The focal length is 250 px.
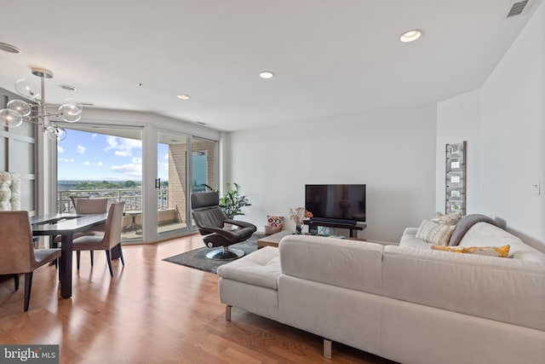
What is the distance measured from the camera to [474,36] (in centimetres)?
214

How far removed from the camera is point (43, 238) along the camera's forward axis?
14.0 ft

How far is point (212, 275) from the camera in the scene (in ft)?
10.3

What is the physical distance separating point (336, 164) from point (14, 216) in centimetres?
453

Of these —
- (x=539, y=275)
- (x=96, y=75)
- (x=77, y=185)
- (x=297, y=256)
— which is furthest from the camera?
(x=77, y=185)

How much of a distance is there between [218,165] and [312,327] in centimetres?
515

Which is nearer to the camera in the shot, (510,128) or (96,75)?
(510,128)

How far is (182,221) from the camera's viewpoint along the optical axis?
559 cm

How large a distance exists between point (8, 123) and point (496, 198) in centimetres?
508

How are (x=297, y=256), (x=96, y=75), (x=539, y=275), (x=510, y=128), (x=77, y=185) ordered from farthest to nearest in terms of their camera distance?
(x=77, y=185) > (x=96, y=75) > (x=510, y=128) > (x=297, y=256) > (x=539, y=275)

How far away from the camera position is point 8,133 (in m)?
3.57

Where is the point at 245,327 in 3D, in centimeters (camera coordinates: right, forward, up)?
(-22, 200, -117)

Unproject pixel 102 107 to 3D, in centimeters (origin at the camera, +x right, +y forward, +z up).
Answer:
(-297, 435, 129)

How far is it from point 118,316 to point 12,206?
8.77 ft

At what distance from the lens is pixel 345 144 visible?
15.8ft

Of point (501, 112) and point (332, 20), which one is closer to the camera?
point (332, 20)

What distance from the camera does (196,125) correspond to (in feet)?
18.4

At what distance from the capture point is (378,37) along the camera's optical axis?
2143 mm

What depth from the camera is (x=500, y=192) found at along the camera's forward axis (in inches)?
99.0

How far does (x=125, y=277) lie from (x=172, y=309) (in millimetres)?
1176

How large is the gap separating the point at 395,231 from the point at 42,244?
6020 mm

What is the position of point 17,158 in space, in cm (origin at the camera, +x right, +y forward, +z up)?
(-383, 374, 35)

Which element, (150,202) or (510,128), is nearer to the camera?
(510,128)
